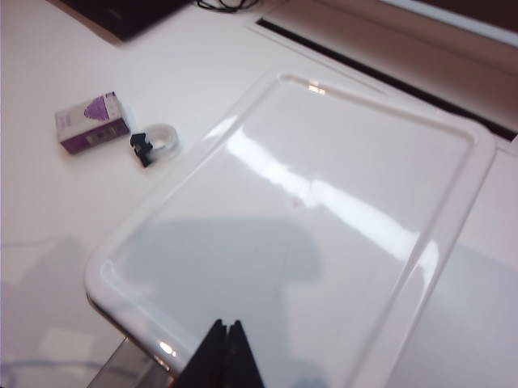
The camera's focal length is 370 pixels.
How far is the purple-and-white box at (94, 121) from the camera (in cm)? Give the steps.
Real size ≈ 7.6 cm
Opposite edges: (57, 136), (122, 111)
Apparent size = √((122 − 57)² + (136 − 111)²) = 70 px
Depth = focal length × real size / apparent size = 370 × 7.6 / 70 = 40.2 cm
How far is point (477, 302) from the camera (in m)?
0.283
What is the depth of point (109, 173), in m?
0.413
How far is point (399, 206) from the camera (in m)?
0.163
